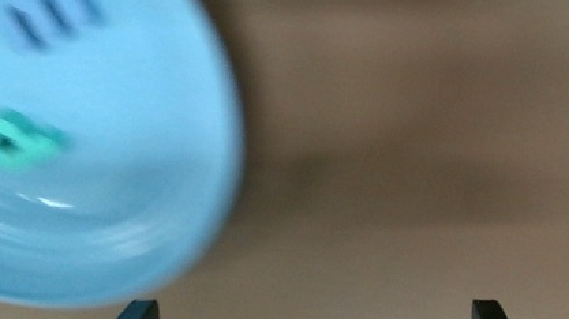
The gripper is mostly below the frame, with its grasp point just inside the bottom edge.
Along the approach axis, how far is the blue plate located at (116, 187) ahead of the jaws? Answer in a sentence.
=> Along where the gripper points, the separation between its tips and the blue plate located at (116, 187) is 7.0 centimetres.
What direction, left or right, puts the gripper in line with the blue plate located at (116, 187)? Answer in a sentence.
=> Relative to my fingers, the blue plate located at (116, 187) is on my left.
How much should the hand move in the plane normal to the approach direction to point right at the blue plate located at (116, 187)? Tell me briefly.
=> Shift 9.3 centimetres to the left and 2.3 centimetres up.
